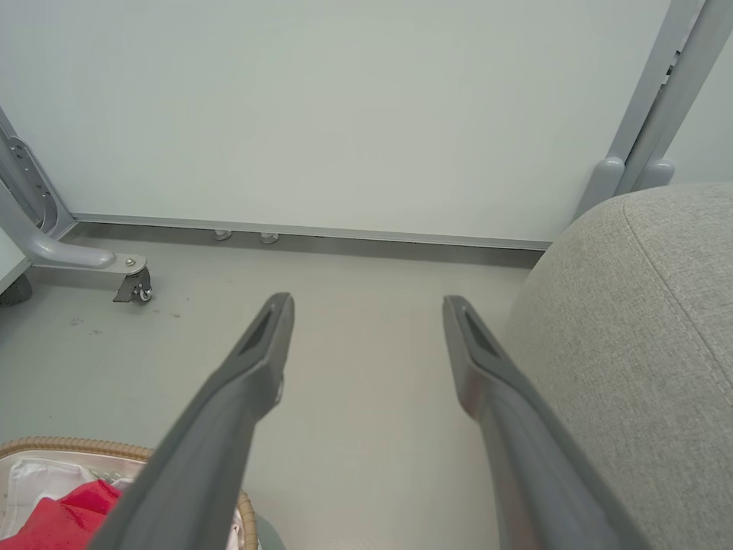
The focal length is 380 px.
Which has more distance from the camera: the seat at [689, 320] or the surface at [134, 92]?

surface at [134, 92]

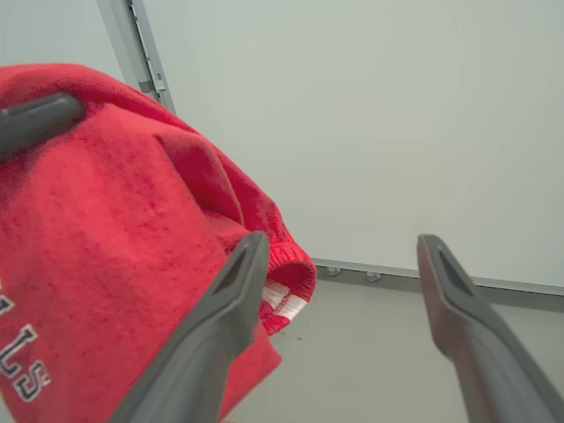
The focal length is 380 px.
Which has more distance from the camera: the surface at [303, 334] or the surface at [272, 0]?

surface at [303, 334]

